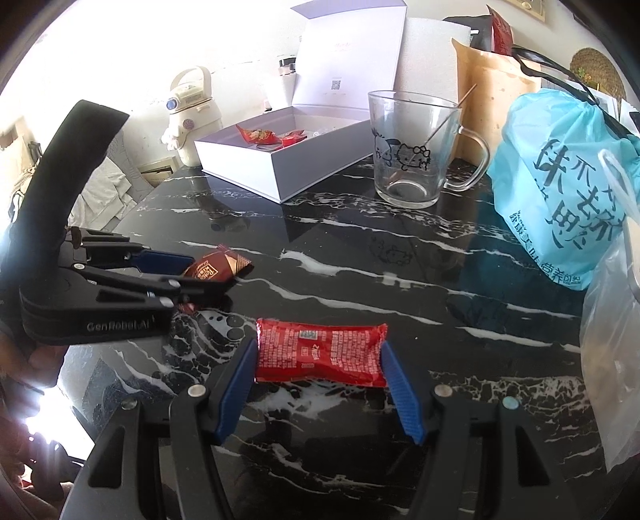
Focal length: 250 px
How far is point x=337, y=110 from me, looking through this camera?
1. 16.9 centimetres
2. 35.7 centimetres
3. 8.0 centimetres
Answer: 2
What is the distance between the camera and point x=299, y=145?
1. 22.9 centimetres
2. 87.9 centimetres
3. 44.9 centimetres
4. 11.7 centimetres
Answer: 1
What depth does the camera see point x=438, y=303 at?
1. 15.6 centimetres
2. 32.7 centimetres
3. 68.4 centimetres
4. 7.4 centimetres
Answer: 1
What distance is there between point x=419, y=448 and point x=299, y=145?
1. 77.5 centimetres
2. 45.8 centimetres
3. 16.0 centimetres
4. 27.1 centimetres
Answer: 4
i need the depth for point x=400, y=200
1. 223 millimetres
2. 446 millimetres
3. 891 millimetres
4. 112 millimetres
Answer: 1
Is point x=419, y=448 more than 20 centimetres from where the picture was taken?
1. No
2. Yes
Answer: 1
